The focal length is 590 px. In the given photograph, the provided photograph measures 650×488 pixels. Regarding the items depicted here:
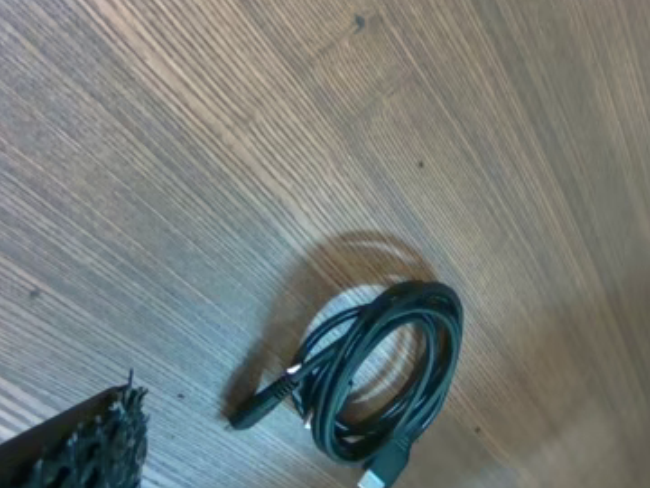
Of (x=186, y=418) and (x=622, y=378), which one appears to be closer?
(x=186, y=418)

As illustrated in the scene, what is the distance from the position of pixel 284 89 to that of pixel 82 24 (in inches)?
3.19

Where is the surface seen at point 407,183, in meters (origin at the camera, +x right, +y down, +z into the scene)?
(0.045, -0.033, 0.314)

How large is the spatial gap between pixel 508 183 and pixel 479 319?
0.306 ft

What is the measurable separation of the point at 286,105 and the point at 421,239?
114mm

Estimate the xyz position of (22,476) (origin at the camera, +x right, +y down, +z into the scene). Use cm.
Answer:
(-3.4, 2.7, 7.5)

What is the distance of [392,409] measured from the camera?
0.365 m

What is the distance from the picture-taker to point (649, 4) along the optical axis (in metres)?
0.346

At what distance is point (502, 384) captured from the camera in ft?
1.369

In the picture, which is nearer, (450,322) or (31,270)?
(31,270)

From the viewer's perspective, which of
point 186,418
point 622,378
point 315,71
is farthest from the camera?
point 622,378

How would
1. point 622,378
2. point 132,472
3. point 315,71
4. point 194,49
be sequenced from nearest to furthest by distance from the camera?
point 132,472, point 194,49, point 315,71, point 622,378

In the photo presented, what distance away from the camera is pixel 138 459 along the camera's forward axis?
103 millimetres

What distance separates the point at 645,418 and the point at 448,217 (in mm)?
378

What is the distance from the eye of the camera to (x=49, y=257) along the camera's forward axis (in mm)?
251

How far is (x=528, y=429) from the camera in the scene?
45.6 centimetres

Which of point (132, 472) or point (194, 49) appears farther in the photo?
point (194, 49)

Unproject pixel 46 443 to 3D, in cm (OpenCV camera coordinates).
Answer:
(-3.4, 2.4, 8.0)

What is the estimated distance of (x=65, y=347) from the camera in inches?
10.57

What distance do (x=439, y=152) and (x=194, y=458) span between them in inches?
8.06

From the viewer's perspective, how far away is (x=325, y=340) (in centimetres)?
32.6

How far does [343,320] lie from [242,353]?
0.175 feet

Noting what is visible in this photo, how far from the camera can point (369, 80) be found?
28.1 cm
